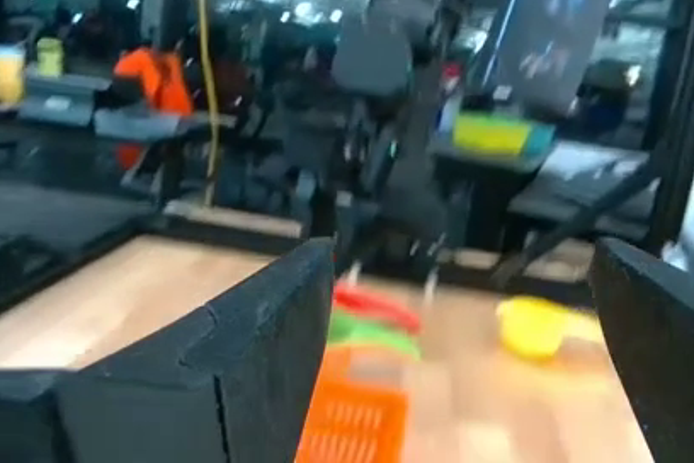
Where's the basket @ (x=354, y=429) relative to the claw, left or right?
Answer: left
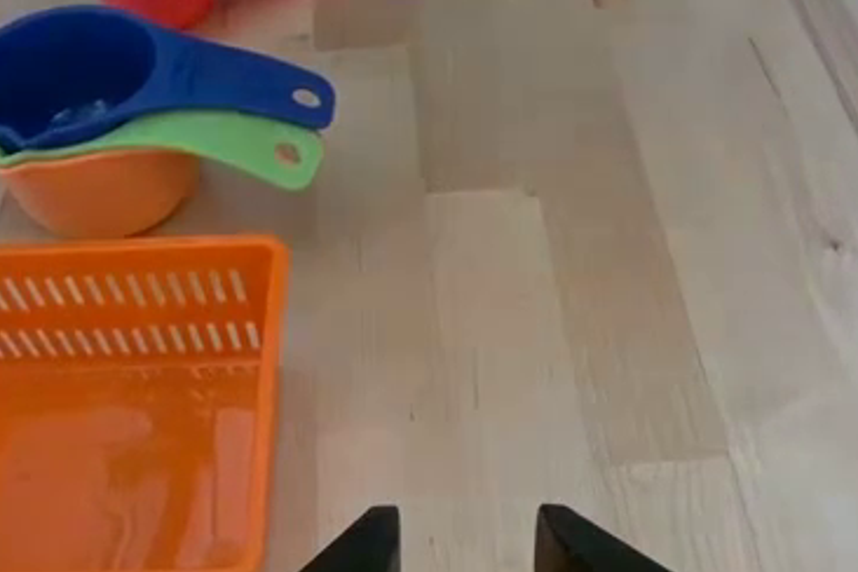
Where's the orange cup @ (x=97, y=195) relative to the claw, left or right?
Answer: left
